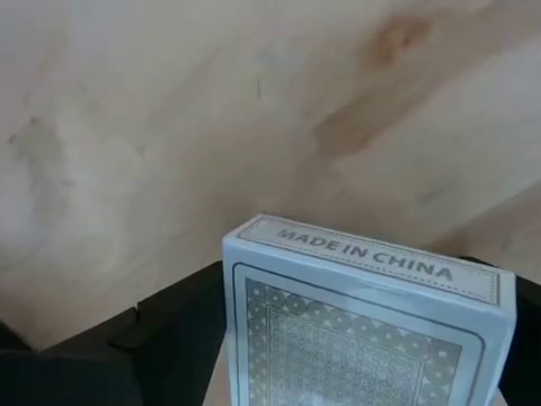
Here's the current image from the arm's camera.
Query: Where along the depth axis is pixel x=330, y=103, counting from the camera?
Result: 9.4 cm
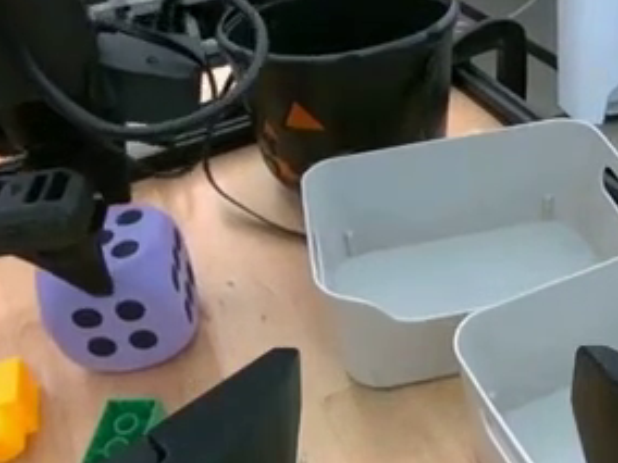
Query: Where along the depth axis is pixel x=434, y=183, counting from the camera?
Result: 47.6 cm
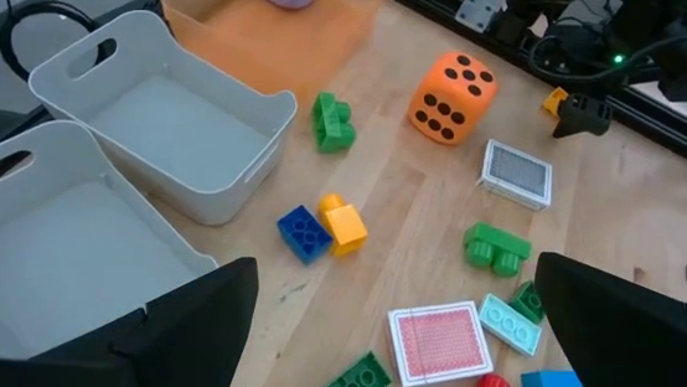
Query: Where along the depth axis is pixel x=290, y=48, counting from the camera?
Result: 53.0 cm
